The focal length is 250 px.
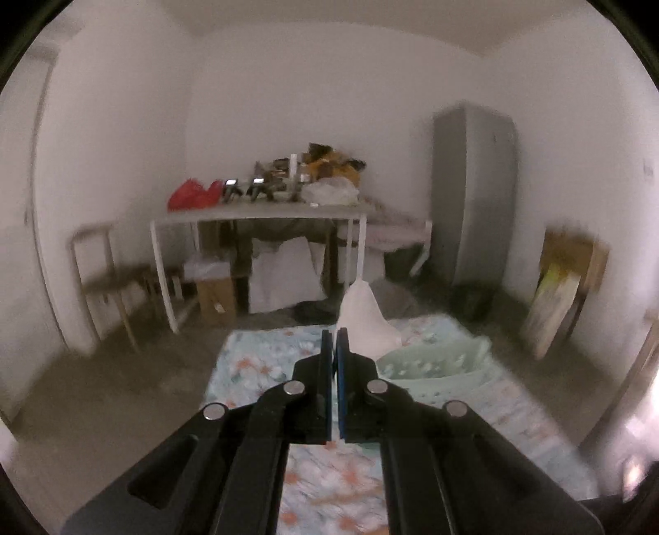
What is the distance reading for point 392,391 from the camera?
0.245ft

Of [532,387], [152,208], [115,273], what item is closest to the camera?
[532,387]

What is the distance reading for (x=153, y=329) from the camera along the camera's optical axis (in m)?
1.308

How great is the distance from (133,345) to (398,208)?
2.371 metres

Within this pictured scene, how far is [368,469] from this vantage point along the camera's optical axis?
24.7 cm

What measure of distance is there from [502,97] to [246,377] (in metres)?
2.990

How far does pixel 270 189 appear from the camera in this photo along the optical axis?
1.399 meters

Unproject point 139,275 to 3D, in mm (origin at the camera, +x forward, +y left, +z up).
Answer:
(1155, 1091, 13)

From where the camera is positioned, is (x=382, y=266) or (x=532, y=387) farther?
(x=382, y=266)

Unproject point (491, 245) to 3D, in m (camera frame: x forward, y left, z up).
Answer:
(1.876, -1.416, 0.275)

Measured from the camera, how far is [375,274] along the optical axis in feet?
6.419

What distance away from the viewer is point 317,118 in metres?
1.969

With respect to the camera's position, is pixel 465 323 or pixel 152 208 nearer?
pixel 465 323

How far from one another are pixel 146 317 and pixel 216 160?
1.532 metres

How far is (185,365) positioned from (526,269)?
2573 mm

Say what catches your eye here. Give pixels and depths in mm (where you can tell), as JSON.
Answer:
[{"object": "white plastic spoon", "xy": [367, 320]}, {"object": "basket", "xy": [432, 361], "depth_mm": 302}]

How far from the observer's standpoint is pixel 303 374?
8.8 cm

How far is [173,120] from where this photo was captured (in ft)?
5.601
